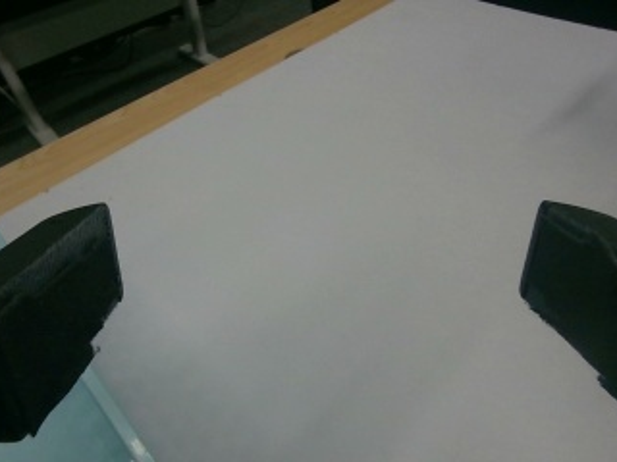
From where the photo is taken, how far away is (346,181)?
361mm

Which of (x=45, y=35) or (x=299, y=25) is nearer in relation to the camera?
(x=299, y=25)

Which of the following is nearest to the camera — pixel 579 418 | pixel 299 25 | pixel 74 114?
pixel 579 418

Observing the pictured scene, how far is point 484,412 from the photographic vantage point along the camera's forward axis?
0.232 meters

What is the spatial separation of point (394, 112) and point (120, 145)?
28.6cm

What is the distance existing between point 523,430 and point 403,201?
0.180 metres

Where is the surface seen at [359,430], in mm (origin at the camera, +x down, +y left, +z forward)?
(107, -27, 226)

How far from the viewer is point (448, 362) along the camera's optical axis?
0.824 feet

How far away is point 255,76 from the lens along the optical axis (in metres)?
0.484

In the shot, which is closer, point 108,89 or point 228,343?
point 228,343

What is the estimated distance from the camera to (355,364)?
0.822ft

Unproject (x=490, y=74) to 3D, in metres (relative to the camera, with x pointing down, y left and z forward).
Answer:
(-0.177, -0.204, 0.477)

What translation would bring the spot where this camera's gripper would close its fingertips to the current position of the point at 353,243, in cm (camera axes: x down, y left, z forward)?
(0.2, -2.9, 20.1)

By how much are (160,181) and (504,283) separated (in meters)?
0.285

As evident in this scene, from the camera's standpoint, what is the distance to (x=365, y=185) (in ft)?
1.175

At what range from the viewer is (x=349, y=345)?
260 mm

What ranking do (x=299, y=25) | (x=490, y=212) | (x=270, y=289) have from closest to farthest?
(x=270, y=289) → (x=490, y=212) → (x=299, y=25)

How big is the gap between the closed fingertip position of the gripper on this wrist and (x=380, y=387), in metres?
0.156

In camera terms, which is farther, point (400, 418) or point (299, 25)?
point (299, 25)

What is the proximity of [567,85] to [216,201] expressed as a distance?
1.285ft

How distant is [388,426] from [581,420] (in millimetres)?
103

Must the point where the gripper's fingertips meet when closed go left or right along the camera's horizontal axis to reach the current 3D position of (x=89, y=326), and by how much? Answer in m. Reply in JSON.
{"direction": "left", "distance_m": 0.044}

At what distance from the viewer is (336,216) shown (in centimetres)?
33.4

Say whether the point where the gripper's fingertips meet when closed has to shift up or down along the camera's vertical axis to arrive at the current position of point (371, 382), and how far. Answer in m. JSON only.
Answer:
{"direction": "down", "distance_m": 0.080}

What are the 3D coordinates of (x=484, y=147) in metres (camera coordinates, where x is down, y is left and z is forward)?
(-0.077, -0.161, 0.390)

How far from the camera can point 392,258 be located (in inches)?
12.01

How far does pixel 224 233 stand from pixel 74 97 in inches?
70.89
